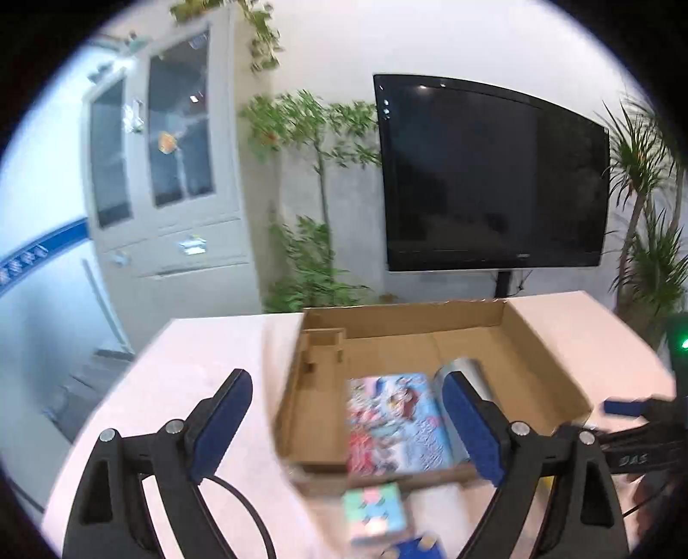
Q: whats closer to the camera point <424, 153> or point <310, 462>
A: point <310, 462>
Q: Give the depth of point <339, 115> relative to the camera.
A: about 86.1 centimeters
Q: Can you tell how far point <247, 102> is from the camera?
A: about 65.4 centimeters
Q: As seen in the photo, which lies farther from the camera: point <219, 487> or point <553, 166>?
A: point <553, 166>
